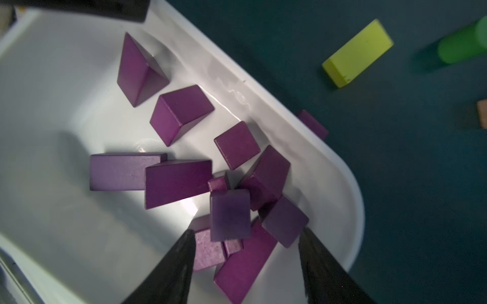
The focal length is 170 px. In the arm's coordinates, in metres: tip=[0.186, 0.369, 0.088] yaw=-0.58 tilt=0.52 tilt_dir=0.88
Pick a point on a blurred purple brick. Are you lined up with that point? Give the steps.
Blurred purple brick: pixel (230, 214)
Where the gripper would land: (241, 220)
Gap right in the image ≈ -0.009 m
Gap up in the image ≈ 0.004 m
Image right, in the arm's axes = (cos(yaw), sin(yaw)) = (cos(-0.58), sin(-0.58)) = (0.836, -0.548)
Image up, in the arm's axes = (-sin(yaw), cos(yaw)) = (0.548, 0.836)
Move = gap right × image right + gap up × image up = -0.009 × (0.836, -0.548) + 0.004 × (0.548, 0.836) = (-0.005, 0.008) m
Goal = tip + move = (0.186, 0.369) + (-0.005, 0.008) = (0.181, 0.377) m
Length of the move = √((-0.005)² + 0.008²) = 0.009 m
Lined up (within 0.02 m)? 0.009 < 0.02, so yes
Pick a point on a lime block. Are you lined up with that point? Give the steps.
Lime block: pixel (358, 52)
Where the gripper would land: (241, 220)
Gap right in the image ≈ 0.114 m
Gap up in the image ≈ 0.138 m
Image right, in the arm's axes = (cos(yaw), sin(yaw)) = (cos(-0.58), sin(-0.58)) = (0.836, -0.548)
Image up, in the arm's axes = (-sin(yaw), cos(yaw)) = (0.548, 0.836)
Move = gap right × image right + gap up × image up = 0.114 × (0.836, -0.548) + 0.138 × (0.548, 0.836) = (0.171, 0.053) m
Goal = tip + move = (0.186, 0.369) + (0.171, 0.053) = (0.357, 0.422) m
Length of the move = √(0.171² + 0.053²) = 0.179 m
Lined up (within 0.02 m)? 0.179 ≥ 0.02, so no
